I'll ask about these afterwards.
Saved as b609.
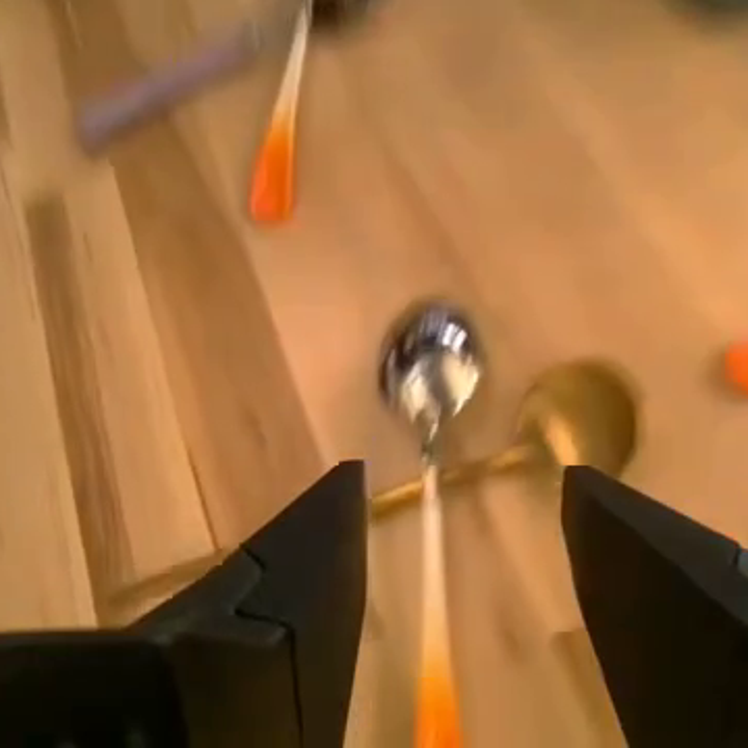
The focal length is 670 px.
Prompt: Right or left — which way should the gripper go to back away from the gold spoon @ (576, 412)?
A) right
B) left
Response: B

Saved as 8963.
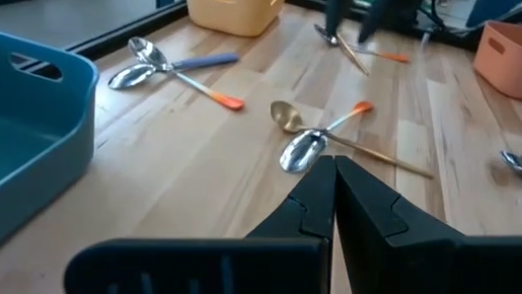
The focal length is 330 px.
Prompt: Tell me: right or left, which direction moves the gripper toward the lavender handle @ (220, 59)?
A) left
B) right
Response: A

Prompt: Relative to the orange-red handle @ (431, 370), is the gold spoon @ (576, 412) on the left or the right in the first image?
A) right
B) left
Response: A

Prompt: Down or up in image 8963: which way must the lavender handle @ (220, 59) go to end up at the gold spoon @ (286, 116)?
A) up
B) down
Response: B

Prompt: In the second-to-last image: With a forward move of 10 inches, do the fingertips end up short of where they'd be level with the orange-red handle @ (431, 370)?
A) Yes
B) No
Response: B

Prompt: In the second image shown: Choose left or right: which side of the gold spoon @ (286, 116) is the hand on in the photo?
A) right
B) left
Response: A

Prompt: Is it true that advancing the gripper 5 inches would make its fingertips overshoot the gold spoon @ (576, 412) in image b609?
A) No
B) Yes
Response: B

